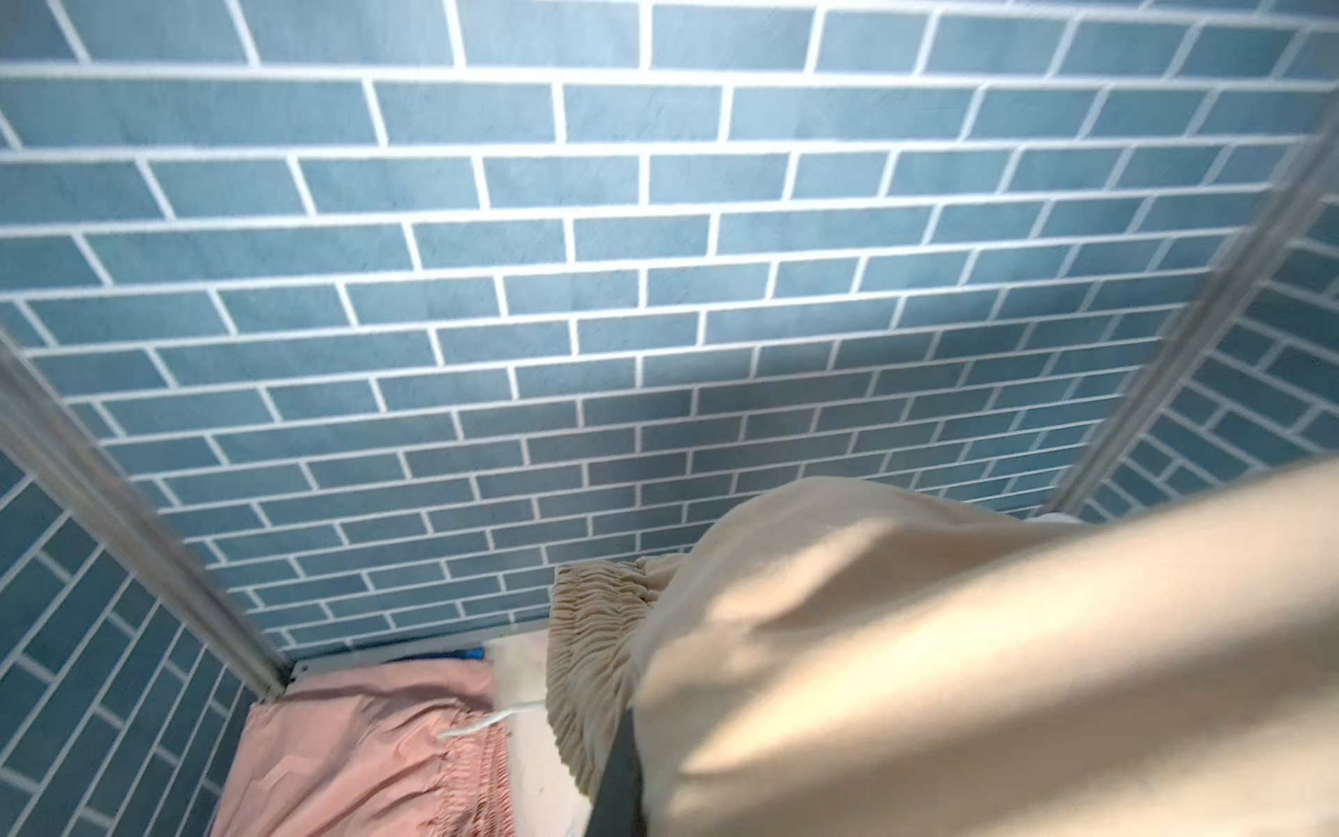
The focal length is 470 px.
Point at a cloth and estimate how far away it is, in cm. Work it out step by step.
Pixel: (341, 765)
Endpoints: (238, 748), (505, 748)
Span in the image = 505 - 238 = 267 px
Physical span ≈ 27.2 cm
Distance from the camera = focal length * physical span / span in the image = 470 * 27.2 / 267 = 47.9 cm
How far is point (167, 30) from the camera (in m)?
0.259
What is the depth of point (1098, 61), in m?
0.395
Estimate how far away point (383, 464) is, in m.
0.461
